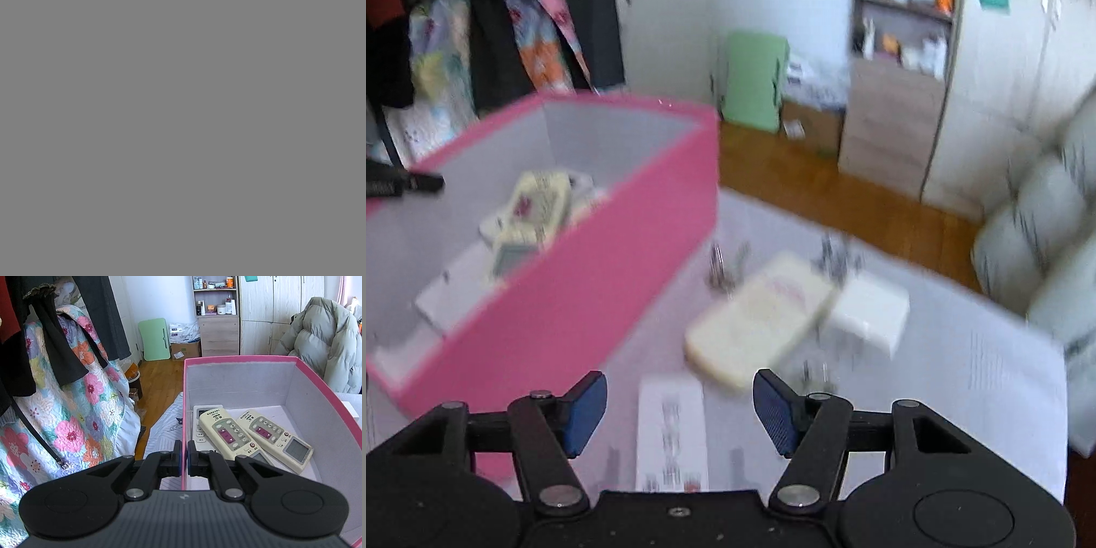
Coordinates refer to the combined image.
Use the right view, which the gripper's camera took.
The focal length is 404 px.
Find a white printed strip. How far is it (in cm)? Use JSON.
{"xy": [671, 433], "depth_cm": 22.5}
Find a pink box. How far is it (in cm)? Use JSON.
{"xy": [555, 292], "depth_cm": 19.5}
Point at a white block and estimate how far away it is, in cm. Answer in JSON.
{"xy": [874, 314], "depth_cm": 25.0}
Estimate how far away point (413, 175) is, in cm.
26.6
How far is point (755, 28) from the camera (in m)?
1.931
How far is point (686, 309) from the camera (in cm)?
29.6
